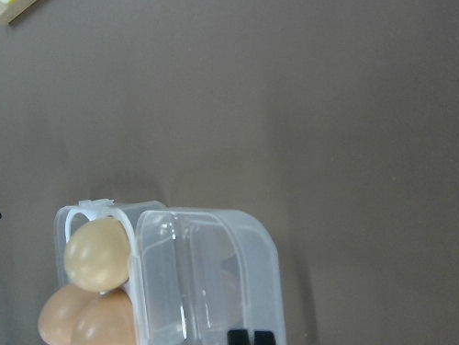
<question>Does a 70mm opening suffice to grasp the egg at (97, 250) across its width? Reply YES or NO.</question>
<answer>YES</answer>
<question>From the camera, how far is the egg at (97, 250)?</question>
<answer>24.3cm</answer>
